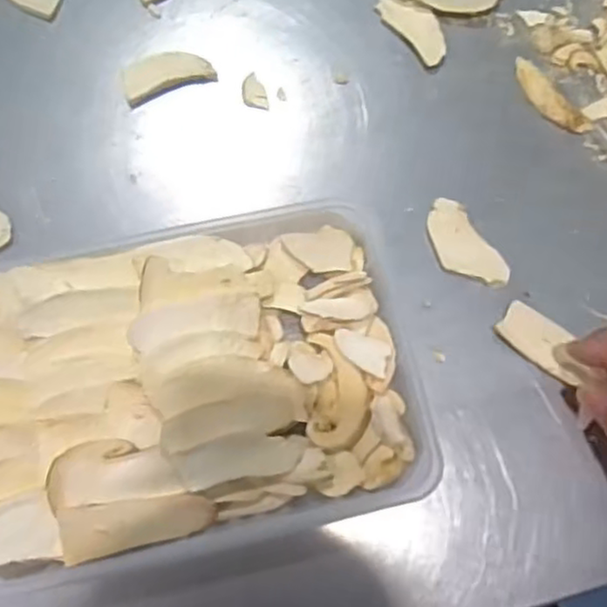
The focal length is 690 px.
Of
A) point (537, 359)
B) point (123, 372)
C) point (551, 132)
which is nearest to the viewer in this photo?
point (123, 372)

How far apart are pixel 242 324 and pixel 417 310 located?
0.10 meters

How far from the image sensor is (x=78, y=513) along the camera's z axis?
316 mm

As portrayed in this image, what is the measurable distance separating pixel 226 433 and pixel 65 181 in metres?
0.18

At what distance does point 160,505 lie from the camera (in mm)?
321

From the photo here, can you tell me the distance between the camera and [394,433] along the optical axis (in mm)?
344

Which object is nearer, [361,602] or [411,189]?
[361,602]

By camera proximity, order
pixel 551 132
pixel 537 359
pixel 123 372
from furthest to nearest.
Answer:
pixel 551 132, pixel 537 359, pixel 123 372

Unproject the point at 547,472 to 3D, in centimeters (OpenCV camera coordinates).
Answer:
(12.7, 8.8, 35.9)

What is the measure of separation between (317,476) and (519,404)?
11.7cm

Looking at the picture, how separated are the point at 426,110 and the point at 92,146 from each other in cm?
19.9

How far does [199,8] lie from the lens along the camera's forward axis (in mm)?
421

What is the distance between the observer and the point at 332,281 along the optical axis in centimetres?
36.5

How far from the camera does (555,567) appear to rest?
1.143 feet

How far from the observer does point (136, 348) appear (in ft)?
1.10

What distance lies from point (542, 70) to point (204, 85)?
20.4 centimetres

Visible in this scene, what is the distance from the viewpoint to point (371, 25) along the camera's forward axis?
0.42 metres

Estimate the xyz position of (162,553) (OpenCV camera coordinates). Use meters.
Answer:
(-0.067, 0.119, 0.325)

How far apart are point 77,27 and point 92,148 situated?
0.275 ft

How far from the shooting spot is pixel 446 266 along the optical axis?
15.06 inches

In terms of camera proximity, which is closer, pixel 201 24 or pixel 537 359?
pixel 537 359

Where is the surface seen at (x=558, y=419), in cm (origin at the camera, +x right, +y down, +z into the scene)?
(13.5, 6.2, 36.6)

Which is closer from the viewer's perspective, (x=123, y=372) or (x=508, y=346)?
(x=123, y=372)
